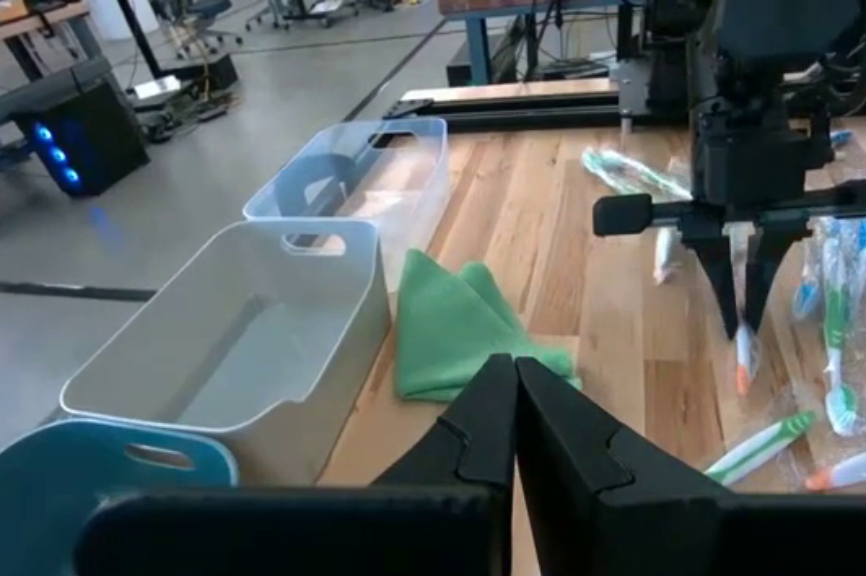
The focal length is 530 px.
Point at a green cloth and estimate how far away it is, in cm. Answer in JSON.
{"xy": [459, 326], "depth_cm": 38.8}
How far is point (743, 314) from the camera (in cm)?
35.6
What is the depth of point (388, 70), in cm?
416.1
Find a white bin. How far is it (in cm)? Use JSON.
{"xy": [236, 363], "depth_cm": 40.8}
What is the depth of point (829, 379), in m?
0.323
